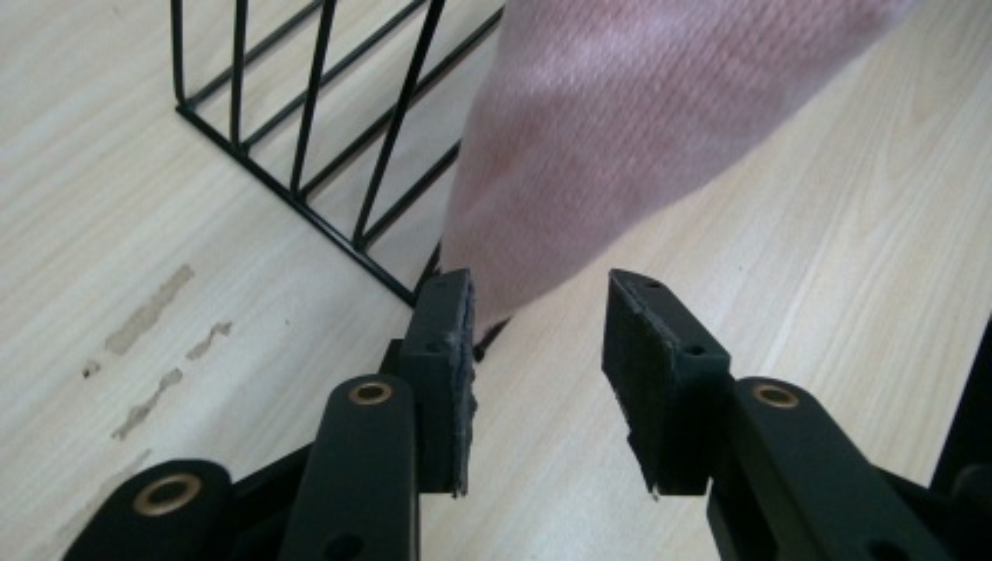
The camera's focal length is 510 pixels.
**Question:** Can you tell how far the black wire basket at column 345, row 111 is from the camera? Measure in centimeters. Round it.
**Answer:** 22

